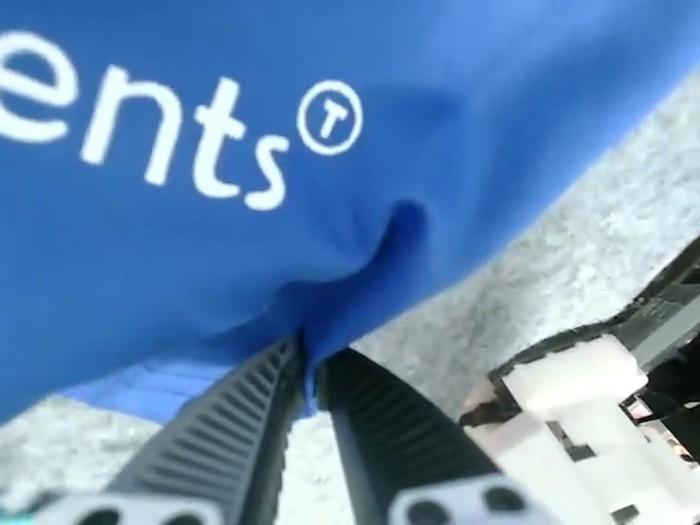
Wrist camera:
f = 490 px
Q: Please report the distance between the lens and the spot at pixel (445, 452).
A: 3.4 inches.
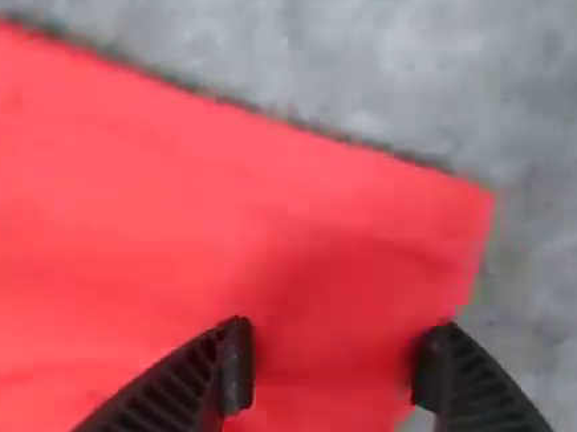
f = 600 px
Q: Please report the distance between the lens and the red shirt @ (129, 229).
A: 4.6 inches.
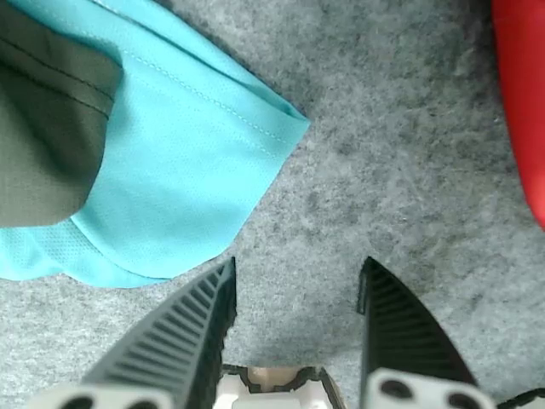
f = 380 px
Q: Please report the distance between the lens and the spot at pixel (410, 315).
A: 3.8 inches.
